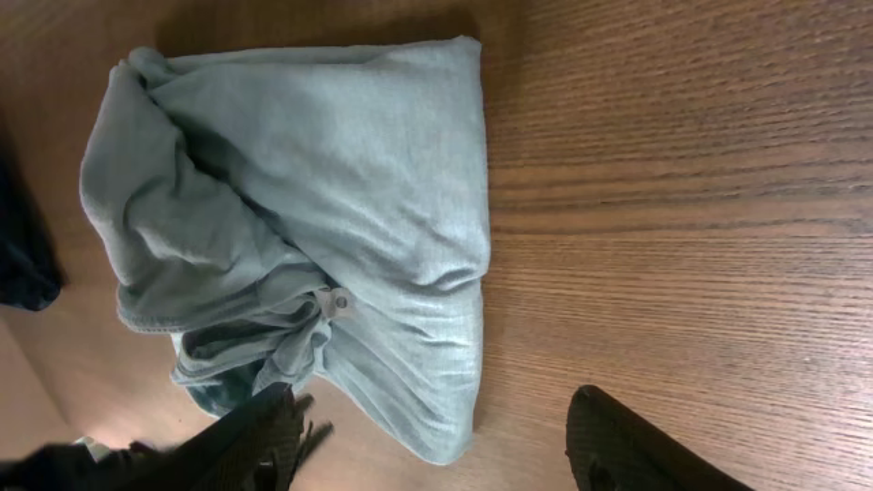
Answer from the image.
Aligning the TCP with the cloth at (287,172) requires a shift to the left.
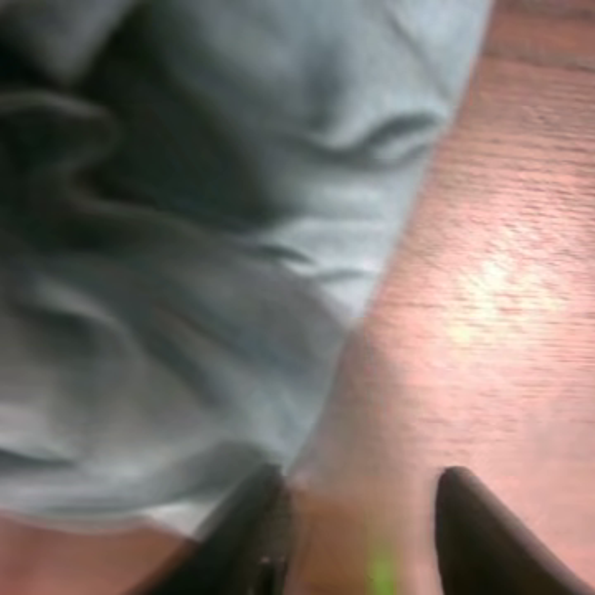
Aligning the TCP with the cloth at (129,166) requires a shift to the left.
